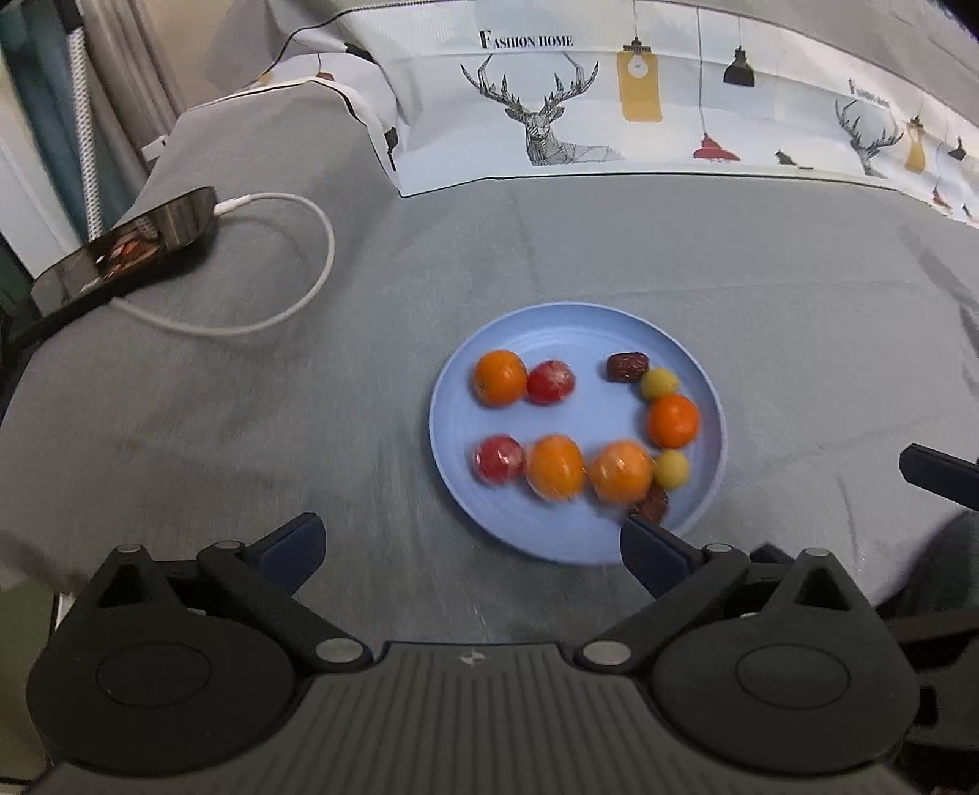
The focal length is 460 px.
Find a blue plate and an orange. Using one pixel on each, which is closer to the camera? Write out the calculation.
Blue plate: pixel (579, 531), depth ≈ 27.0 cm
Orange: pixel (501, 373), depth ≈ 30.3 cm
Depths: 27.0 < 30.3
Answer: blue plate
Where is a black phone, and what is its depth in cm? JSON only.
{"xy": [130, 255], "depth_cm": 19.6}
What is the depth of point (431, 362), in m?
0.34
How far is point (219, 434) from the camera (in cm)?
19.2
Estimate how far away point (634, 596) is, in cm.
24.9
